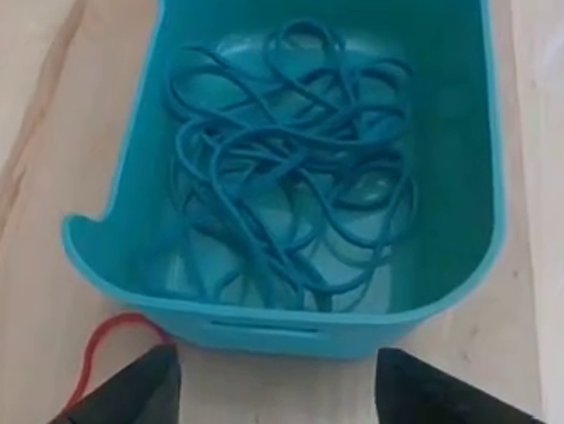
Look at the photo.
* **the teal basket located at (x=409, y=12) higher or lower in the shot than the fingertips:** Higher.
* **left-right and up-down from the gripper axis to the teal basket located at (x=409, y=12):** 5.5cm right; 7.7cm up.
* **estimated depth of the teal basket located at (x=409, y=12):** 19.8cm.
